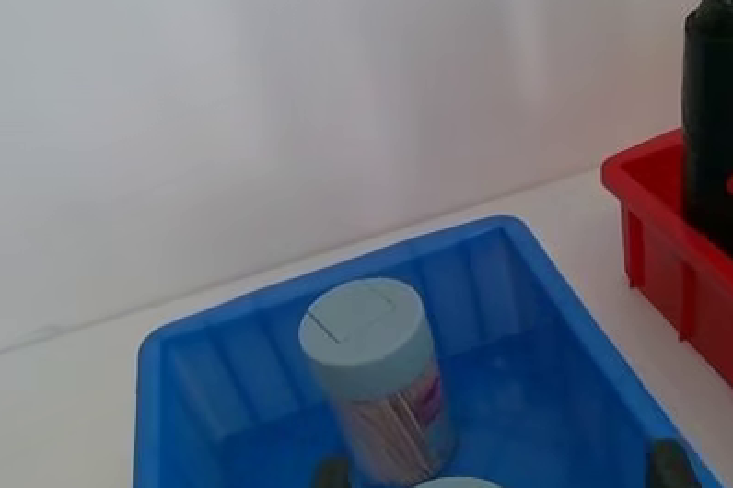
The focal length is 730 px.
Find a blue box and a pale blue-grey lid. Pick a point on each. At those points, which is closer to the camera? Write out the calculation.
Blue box: at (558, 422), depth: about 31.6 cm
Pale blue-grey lid: at (365, 337), depth: about 26.2 cm
Depths: 26.2 < 31.6
Closer to the camera: pale blue-grey lid
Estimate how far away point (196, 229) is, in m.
0.417
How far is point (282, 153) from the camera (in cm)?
41.2
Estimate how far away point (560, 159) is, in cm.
48.0
